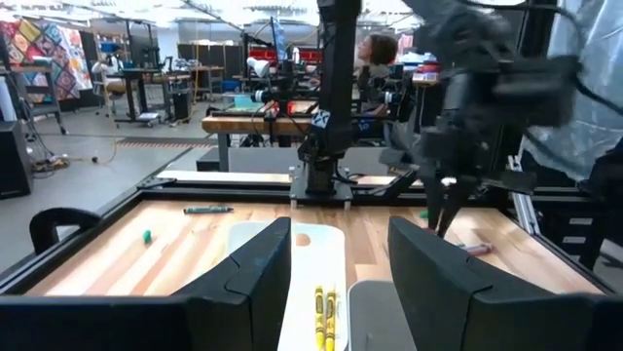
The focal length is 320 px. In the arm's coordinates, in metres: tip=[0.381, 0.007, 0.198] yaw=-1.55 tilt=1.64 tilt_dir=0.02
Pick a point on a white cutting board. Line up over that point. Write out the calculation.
White cutting board: at (318, 258)
Spot straight below the gripper: below the picture
Offset right in the picture ~ -0.001 m
Offset up in the picture ~ 0.250 m
Picture right, in the arm's axes = (cos(yaw), sin(yaw)) = (cos(-1.55), sin(-1.55)) = (0.021, -1.000)
Picture up, in the arm's axes = (-sin(yaw), cos(yaw)) = (1.000, 0.021)
Move = offset right * picture right + offset up * picture up = -0.001 * (0.021, -1.000) + 0.250 * (1.000, 0.021) = (0.250, 0.006) m
New position = tip + move = (0.381, 0.007) + (0.250, 0.006) = (0.631, 0.013) m
Length of the move = sqrt(0.250**2 + 0.006**2) = 0.250 m
Lined up to begin with (within 0.02 m)? 0.250 >= 0.02, so no
